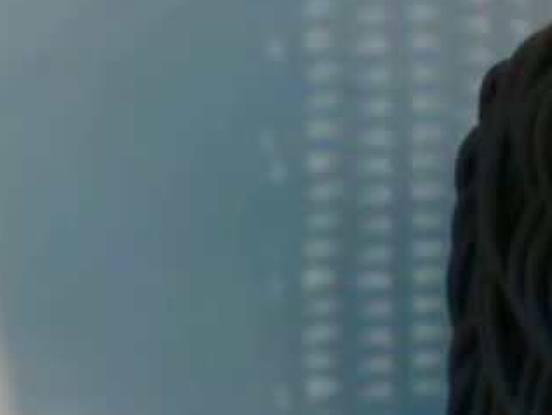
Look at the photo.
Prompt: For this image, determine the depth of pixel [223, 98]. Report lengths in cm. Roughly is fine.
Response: Depth: 16 cm.

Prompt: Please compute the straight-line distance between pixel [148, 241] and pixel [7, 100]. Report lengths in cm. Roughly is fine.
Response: Straight line: 3 cm.

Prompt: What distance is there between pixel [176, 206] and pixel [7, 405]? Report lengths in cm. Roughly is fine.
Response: It comes to 4 cm.

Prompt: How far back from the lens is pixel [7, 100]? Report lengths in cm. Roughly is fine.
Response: 14 cm or so.

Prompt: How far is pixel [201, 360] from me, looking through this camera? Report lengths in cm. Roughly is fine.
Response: 16 cm.

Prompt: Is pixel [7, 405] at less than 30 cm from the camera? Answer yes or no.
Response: Yes.

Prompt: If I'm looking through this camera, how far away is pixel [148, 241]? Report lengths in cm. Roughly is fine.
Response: Maybe 15 cm.

